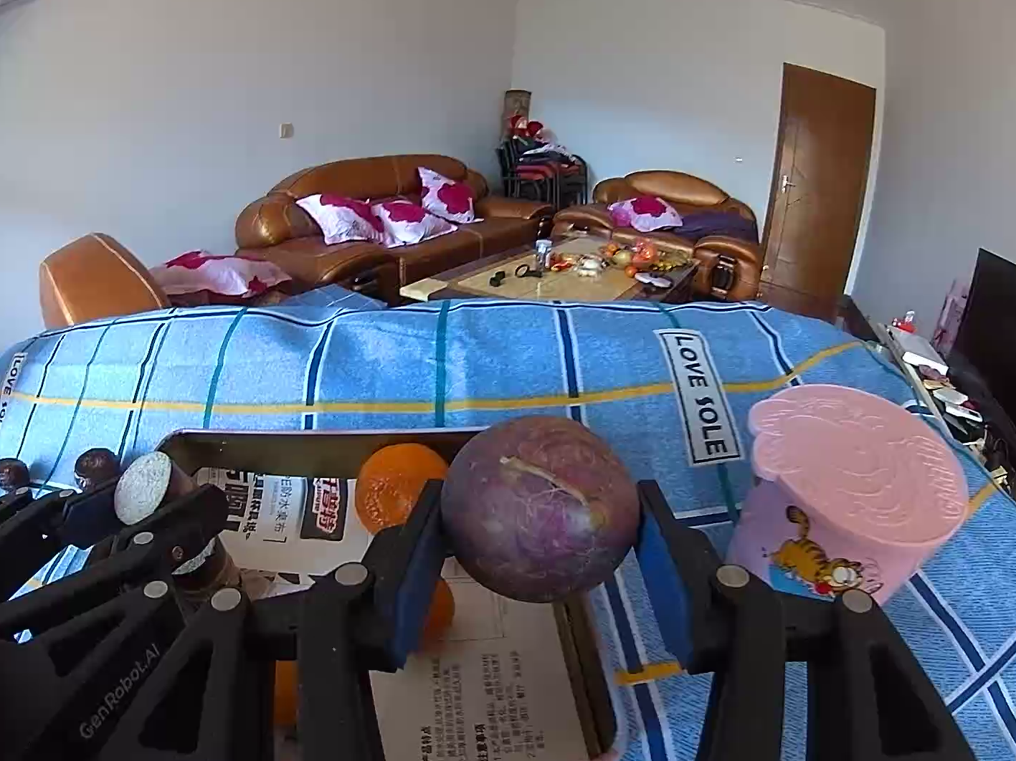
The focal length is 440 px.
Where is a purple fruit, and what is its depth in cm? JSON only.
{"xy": [538, 501], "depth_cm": 8.6}
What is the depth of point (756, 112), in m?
3.016
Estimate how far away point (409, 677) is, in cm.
13.1
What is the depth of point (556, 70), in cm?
353.3
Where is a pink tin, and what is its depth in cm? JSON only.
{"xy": [857, 494], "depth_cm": 11.7}
